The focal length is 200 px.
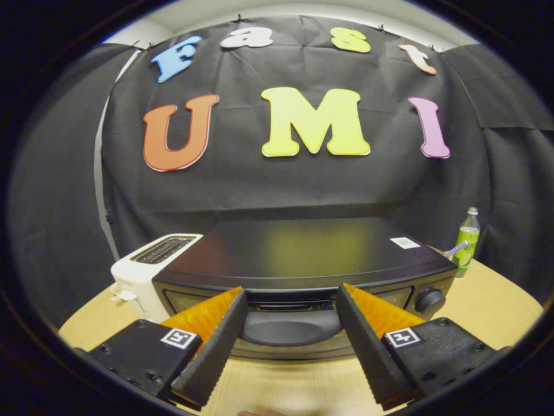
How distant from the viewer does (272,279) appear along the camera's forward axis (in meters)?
0.158

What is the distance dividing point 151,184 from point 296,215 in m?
0.498

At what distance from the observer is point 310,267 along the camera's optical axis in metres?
0.174

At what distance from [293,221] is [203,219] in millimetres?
335

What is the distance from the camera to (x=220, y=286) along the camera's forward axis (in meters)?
0.147

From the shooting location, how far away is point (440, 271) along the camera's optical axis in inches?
5.02

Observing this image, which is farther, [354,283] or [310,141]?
[310,141]

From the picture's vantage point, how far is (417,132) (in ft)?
1.677

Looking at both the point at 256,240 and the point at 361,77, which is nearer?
the point at 256,240

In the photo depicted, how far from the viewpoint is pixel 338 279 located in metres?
0.149

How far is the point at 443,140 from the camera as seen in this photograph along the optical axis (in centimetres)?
50.0

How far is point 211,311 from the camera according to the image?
0.102 metres

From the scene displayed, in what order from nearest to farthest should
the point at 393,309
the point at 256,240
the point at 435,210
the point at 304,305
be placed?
the point at 393,309, the point at 304,305, the point at 256,240, the point at 435,210

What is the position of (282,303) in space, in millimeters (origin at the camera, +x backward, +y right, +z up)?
(-139, 3, -87)

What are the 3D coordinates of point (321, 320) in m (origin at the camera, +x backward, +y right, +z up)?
(-0.115, 0.030, -0.092)

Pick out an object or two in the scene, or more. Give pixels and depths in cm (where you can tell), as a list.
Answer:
- curved door handle (289, 327): 11.2 cm
- white slot toaster (148, 273): 20.9 cm
- round knob (430, 300): 12.0 cm
- green bottle (469, 236)
- black toaster oven (300, 257): 20.0 cm

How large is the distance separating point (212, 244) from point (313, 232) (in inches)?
5.71

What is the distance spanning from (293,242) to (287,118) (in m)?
0.487
